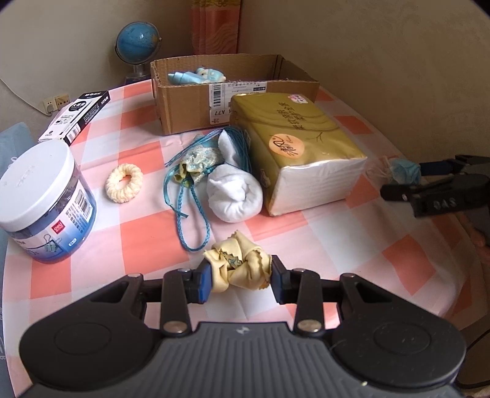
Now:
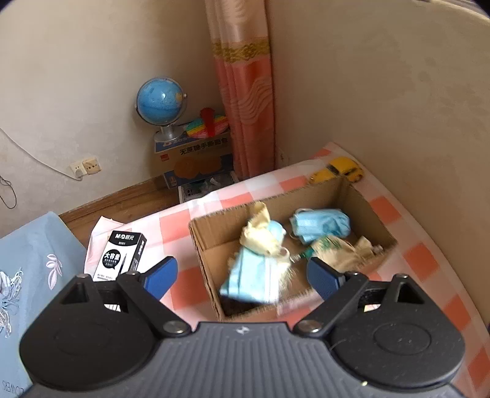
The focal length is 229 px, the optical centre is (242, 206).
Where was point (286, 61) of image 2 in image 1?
[251, 10]
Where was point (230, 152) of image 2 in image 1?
hidden
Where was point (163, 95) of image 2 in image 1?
[141, 35]
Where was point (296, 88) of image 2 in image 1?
[256, 30]
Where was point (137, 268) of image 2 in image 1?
[97, 113]
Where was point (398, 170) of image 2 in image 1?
[331, 70]
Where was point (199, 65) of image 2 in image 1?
[177, 18]
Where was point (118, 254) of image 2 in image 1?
[84, 103]
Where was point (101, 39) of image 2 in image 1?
out of view
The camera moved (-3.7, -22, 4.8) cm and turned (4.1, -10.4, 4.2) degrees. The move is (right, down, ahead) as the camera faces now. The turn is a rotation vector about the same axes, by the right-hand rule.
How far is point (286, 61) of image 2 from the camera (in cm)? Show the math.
In image 1: (251, 10)
Lens distortion: too large to triangulate
Estimated depth: about 56.6 cm
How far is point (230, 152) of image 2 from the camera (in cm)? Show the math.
In image 1: hidden, so can't triangulate
Estimated depth: about 100.7 cm
